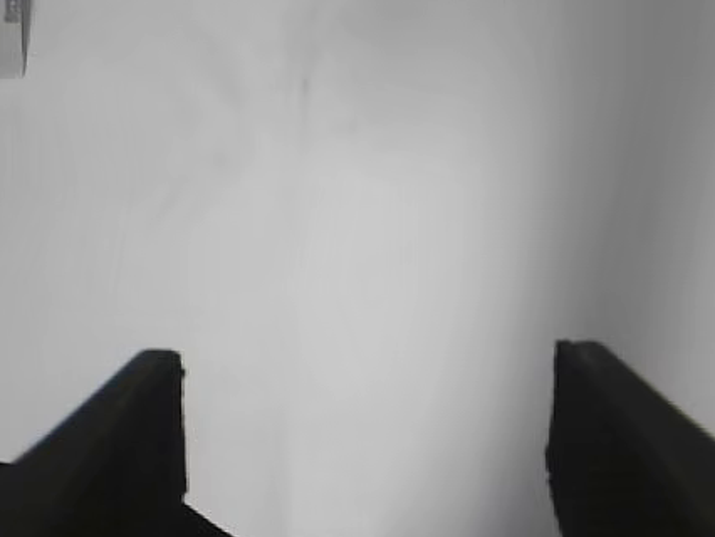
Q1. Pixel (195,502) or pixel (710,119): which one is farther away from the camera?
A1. pixel (195,502)

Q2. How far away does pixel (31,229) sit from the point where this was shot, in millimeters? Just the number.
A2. 315

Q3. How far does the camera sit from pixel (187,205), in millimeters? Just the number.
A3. 304

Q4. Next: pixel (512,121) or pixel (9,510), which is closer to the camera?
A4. pixel (9,510)

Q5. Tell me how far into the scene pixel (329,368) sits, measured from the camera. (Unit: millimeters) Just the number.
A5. 319

